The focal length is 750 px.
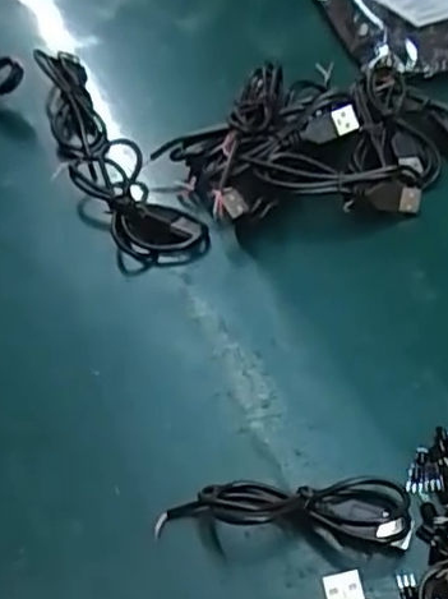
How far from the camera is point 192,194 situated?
414 millimetres

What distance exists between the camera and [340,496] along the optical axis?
27.8 cm

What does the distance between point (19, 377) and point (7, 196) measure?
0.12m

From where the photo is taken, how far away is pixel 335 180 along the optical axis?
15.33 inches

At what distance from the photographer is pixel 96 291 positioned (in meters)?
0.38

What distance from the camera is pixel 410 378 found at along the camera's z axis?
0.32 metres

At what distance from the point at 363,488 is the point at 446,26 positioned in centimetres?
34.6

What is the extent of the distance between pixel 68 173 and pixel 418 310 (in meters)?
0.19

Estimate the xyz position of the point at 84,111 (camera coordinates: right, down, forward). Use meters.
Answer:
(-0.075, -0.102, 0.467)

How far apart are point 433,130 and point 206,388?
0.21 m

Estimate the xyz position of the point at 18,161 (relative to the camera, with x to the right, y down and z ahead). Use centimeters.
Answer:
(-10.9, -7.1, 45.3)

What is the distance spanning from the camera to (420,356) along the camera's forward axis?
330 mm

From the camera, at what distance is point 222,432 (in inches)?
12.30

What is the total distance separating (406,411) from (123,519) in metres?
0.12

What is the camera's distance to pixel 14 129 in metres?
0.48

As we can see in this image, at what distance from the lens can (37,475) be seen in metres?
0.30

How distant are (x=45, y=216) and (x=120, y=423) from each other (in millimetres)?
143

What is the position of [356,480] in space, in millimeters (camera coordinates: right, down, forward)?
(51, 71, 282)
